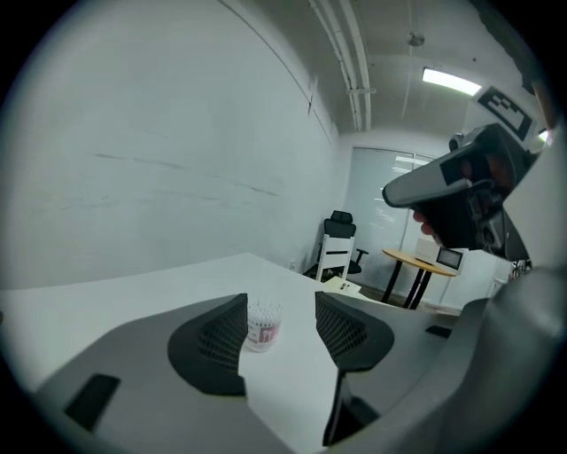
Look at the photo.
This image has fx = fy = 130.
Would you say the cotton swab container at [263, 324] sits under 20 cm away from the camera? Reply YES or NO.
YES.
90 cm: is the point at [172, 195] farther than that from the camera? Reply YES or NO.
NO.
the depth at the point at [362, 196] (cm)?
202.3 cm.
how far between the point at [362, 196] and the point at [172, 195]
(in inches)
94.9 in.
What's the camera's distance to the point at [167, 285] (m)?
0.245 m.
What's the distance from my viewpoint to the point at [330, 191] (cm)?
214.4 cm.
